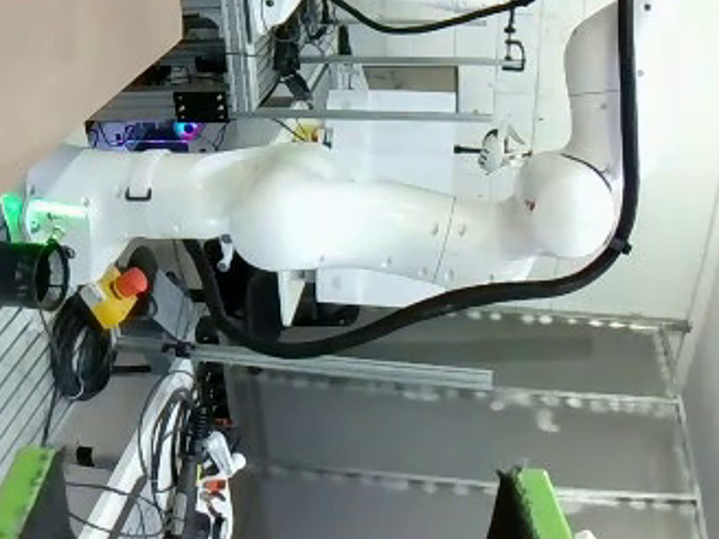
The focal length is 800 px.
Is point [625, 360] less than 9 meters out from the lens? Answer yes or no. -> yes
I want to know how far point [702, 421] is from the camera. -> about 3490 millimeters
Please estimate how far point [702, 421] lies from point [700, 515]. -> about 468 millimeters
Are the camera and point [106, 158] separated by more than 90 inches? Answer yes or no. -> no
